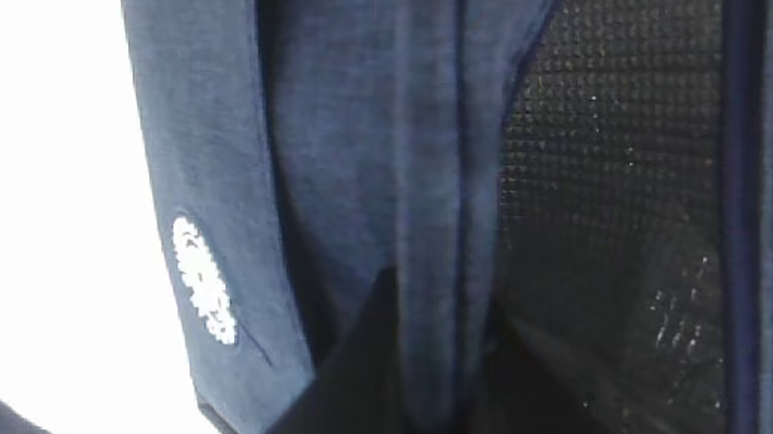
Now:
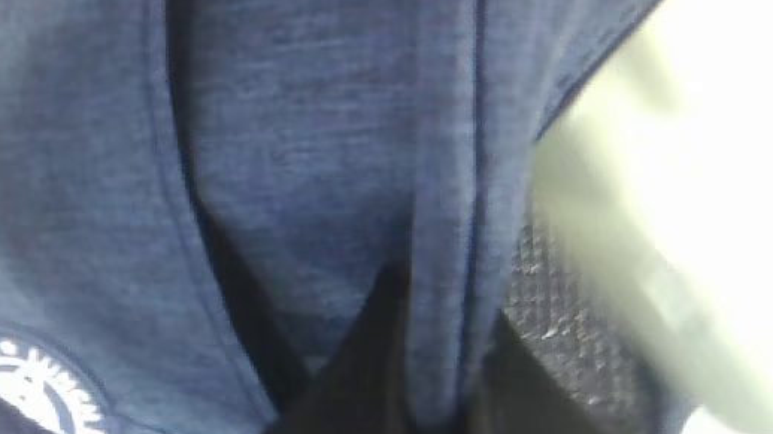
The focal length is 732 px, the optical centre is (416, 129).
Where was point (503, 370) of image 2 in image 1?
on the gripper
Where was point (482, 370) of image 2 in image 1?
on the gripper
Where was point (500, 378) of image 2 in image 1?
on the gripper
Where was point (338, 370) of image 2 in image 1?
on the gripper
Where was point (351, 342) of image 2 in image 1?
on the gripper
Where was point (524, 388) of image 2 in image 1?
on the gripper
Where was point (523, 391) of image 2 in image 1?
on the gripper
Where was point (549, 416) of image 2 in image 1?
on the gripper
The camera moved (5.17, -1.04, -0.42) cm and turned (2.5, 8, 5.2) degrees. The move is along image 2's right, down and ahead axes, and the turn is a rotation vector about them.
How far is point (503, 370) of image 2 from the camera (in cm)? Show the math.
Match in image 1: it moves with the camera, so can't triangulate
Depth: about 8.6 cm
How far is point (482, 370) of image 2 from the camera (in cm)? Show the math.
Match in image 1: it moves with the camera, so can't triangulate
Depth: about 8.6 cm
